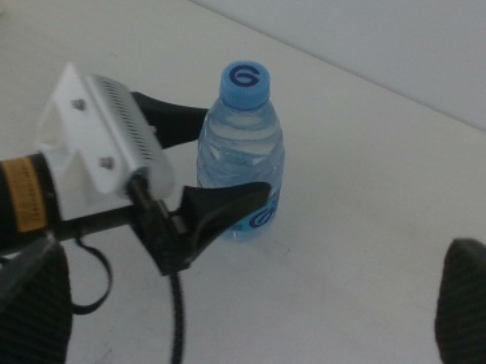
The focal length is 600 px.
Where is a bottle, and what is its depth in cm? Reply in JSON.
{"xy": [241, 147], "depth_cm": 39.9}
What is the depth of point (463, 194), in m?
0.534
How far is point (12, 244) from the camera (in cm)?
33.2
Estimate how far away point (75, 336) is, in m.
0.435
